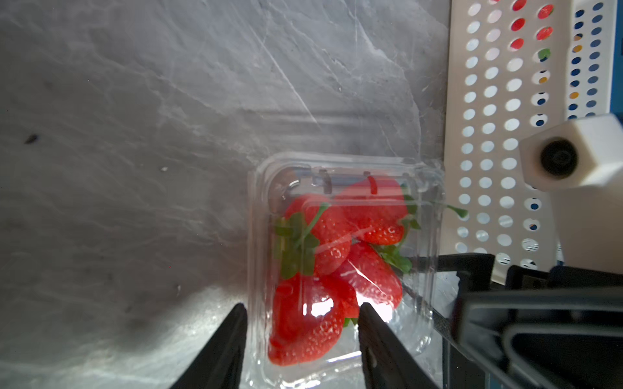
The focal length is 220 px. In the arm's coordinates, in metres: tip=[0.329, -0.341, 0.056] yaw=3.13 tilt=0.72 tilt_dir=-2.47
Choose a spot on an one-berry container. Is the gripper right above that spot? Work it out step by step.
One-berry container: at (321, 247)
Where the gripper would land: (306, 314)
Gap right in the image ≈ 0.008 m
Gap up in the image ≈ 0.026 m
Image right, in the arm's axes = (cos(yaw), sin(yaw)) = (cos(3.13), sin(3.13)) = (-1.000, 0.012)
Image up, in the arm's axes = (-sin(yaw), cos(yaw)) = (-0.012, -1.000)
Move = gap right × image right + gap up × image up = 0.008 × (-1.000, 0.012) + 0.026 × (-0.012, -1.000) = (-0.008, -0.026) m
New position = tip + move = (0.329, -0.341) + (-0.008, -0.026) = (0.321, -0.367) m
Distance to move = √((-0.008)² + (-0.026)²) = 0.027 m
Lined up (within 0.02 m)? 0.027 ≥ 0.02, so no
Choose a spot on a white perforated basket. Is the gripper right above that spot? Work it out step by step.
White perforated basket: at (526, 69)
Where the gripper would land: (306, 314)
Gap right in the image ≈ 0.181 m
Gap up in the image ≈ 0.134 m
Image right, in the arm's axes = (cos(yaw), sin(yaw)) = (cos(3.13), sin(3.13)) = (-1.000, 0.012)
Image up, in the arm's axes = (-sin(yaw), cos(yaw)) = (-0.012, -1.000)
Move = gap right × image right + gap up × image up = 0.181 × (-1.000, 0.012) + 0.134 × (-0.012, -1.000) = (-0.183, -0.132) m
New position = tip + move = (0.329, -0.341) + (-0.183, -0.132) = (0.146, -0.473) m
Distance to move = √((-0.183)² + (-0.132)²) = 0.226 m
Lined up (within 0.02 m)? 0.226 ≥ 0.02, so no
